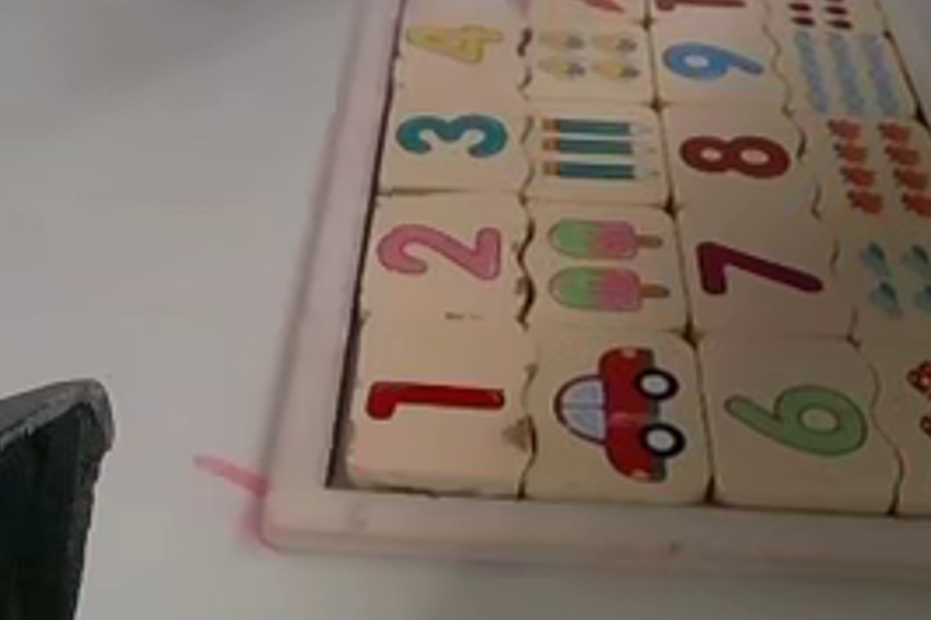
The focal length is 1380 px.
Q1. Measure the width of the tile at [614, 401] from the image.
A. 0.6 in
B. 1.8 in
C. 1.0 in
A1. C

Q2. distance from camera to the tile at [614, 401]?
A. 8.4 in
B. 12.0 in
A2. A

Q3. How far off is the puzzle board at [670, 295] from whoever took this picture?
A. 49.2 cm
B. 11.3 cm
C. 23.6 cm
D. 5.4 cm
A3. C

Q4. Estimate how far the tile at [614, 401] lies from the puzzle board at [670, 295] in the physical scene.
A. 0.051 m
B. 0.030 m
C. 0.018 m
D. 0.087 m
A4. B

